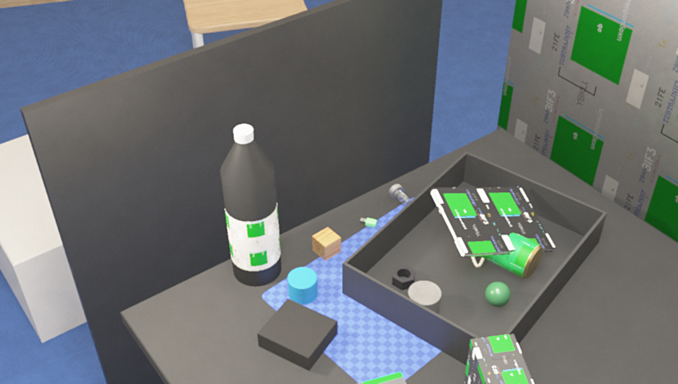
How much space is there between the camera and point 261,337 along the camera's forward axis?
130.1cm

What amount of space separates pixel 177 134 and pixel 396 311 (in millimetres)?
563

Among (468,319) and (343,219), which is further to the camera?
(343,219)

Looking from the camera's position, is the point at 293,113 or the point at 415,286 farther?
the point at 293,113

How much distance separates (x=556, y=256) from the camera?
1475mm

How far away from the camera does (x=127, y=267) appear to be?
65.72 inches

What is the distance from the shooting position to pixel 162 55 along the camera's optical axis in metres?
3.61

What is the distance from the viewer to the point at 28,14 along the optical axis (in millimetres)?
3920

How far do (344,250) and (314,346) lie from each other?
262 millimetres

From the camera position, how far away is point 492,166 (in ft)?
5.15

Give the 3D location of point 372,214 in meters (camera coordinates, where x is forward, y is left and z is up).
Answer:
(1.573, -0.067, -0.043)

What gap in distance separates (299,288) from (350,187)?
642 mm

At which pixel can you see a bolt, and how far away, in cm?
(398, 194), 158.7 cm

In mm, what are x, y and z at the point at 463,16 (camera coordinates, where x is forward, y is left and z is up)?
(3881, -603, 851)

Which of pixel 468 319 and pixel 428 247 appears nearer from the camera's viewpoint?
pixel 468 319

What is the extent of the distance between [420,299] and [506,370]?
10.84 inches

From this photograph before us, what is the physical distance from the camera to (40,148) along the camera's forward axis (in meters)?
1.40

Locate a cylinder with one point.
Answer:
(302, 286)

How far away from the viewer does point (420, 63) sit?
1888mm
